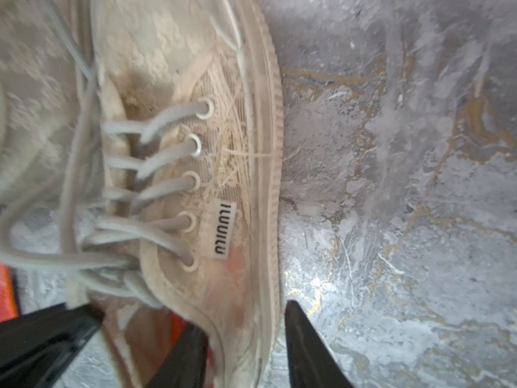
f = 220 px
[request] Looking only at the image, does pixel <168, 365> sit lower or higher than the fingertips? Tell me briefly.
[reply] In the image, pixel <168, 365> appears lower than the fingertips.
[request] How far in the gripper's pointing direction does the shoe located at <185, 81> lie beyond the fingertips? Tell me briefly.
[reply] Roughly 4.5 cm.
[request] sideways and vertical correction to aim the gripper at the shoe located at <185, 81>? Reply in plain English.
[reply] Needs 3.0 cm to the left and 8.5 cm up to point at the shoe located at <185, 81>.
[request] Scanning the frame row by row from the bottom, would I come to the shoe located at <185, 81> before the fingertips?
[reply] No.
